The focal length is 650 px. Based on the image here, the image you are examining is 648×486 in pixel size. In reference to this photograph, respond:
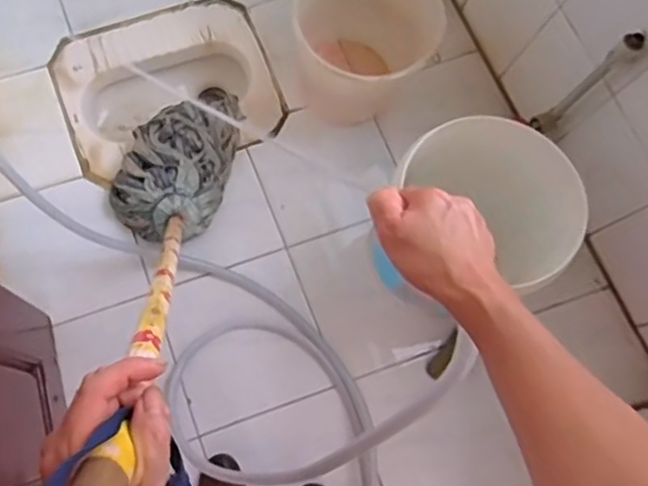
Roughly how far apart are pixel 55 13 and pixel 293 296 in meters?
0.869

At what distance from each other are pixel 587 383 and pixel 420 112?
3.819 feet

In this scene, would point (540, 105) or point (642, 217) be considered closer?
point (642, 217)

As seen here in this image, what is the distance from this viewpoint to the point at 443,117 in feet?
5.037

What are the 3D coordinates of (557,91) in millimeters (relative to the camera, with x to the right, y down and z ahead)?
(444, -306, 1378)

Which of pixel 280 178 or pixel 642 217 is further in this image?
pixel 280 178

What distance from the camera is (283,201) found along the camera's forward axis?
4.710ft

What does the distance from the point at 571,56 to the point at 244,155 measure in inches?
26.30

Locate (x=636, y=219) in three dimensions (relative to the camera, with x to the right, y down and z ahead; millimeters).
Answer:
(556, -49, 1324)

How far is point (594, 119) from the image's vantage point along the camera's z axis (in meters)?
1.324

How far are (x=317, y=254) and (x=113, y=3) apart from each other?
78.0 centimetres

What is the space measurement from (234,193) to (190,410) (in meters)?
0.463

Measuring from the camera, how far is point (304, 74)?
1.438m

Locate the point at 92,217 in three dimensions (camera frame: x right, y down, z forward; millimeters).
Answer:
(-508, -55, 1336)

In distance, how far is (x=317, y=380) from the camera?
1342mm

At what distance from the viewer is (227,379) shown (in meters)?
1.324

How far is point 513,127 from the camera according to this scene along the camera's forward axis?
3.777 feet

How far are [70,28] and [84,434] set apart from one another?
53.06 inches

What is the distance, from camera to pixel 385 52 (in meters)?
1.480

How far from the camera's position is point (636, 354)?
145.4cm
